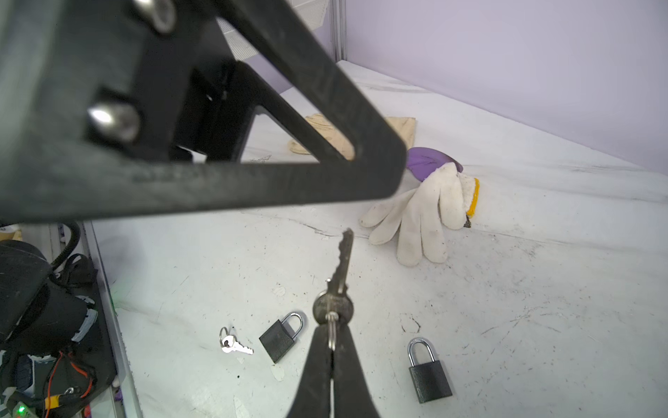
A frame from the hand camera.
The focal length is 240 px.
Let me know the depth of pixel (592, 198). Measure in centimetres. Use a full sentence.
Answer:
Seen from the camera, pixel (592, 198) lies at a depth of 35.8cm.
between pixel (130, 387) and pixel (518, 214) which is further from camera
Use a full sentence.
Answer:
Depth comparison of pixel (130, 387) and pixel (518, 214): the farther is pixel (518, 214).
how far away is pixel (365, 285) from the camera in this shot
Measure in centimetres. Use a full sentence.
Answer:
The distance between the lens and pixel (365, 285) is 30.8cm.
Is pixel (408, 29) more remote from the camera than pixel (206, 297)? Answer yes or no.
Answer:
Yes
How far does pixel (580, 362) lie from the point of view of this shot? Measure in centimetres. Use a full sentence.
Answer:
Along the camera's viewing axis, pixel (580, 362) is 24.8cm out.
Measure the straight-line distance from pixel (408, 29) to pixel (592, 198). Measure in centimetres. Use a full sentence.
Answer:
The segment joining pixel (408, 29) and pixel (592, 198) has a length of 48.2cm.
